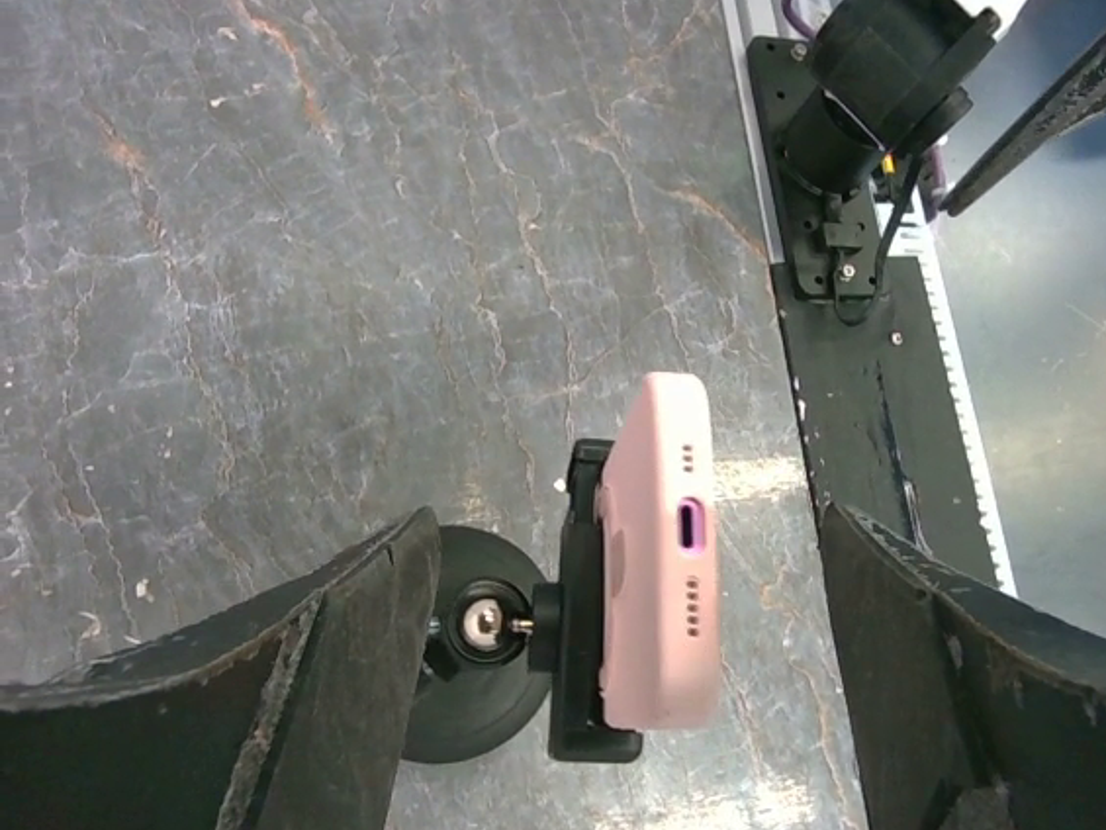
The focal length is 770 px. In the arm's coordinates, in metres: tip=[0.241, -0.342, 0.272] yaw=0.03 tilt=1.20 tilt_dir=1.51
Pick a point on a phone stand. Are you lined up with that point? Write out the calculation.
Phone stand: pixel (511, 633)
Where the gripper would land, going straight down: (579, 567)
Error right in the picture ≈ -0.016 m
Error up in the picture ≈ -0.016 m
Picture right, in the arm's axes = (cos(yaw), sin(yaw)) = (cos(0.03), sin(0.03)) = (1.000, 0.030)
Picture up, in the arm's axes = (-sin(yaw), cos(yaw)) = (-0.030, 1.000)
Move = error right · picture right + error up · picture up = -0.016 · (1.000, 0.030) + (-0.016) · (-0.030, 1.000) = (-0.016, -0.016) m
New position = tip + move = (0.241, -0.342) + (-0.016, -0.016) = (0.225, -0.358) m
Distance to move = √((-0.016)² + (-0.016)²) = 0.023 m
Lined up (within 0.02 m)? 0.023 ≥ 0.02, so no
